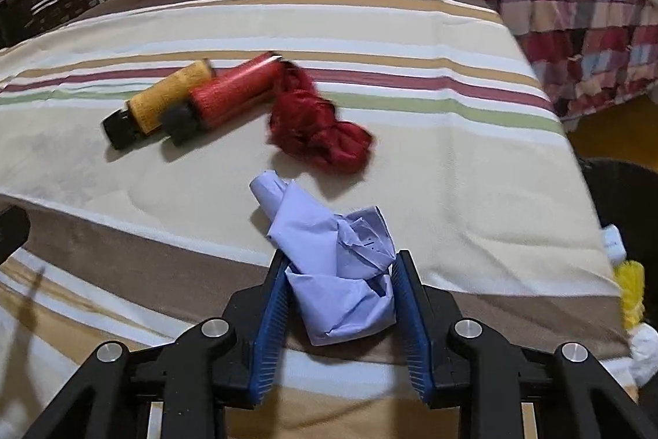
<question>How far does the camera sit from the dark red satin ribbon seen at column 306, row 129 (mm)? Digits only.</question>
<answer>157</answer>
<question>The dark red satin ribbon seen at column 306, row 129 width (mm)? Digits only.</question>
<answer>31</answer>
